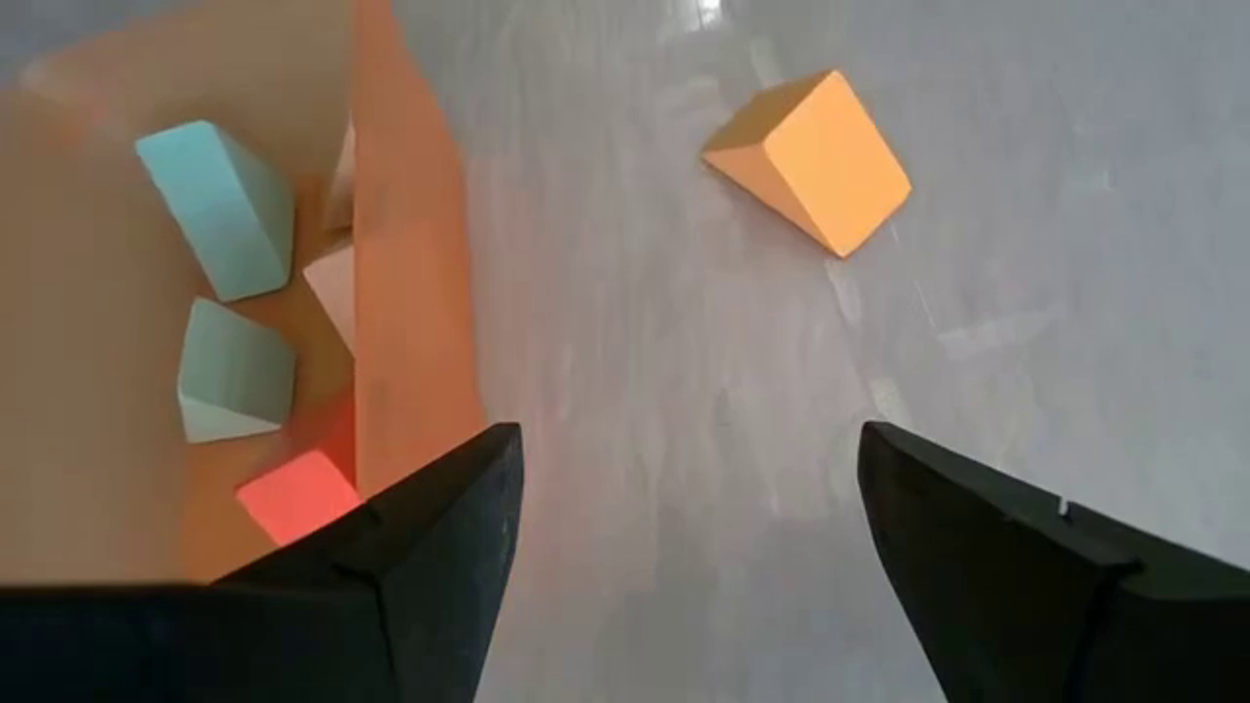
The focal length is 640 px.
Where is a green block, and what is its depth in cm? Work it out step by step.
Position in the image: (227, 194)
Edges: (182, 229), (279, 175)
Size in pixels = √((279 − 182)² + (229 − 175)²) = 111 px
Physical size ≈ 3.7 cm
Distance = focal length × physical size ÷ size in pixels = 640 × 3.7 ÷ 111 = 21.3 cm
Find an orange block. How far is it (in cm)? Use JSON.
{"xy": [801, 149], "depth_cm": 16.7}
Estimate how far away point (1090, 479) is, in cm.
14.8
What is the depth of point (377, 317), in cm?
13.6
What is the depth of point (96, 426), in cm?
19.2
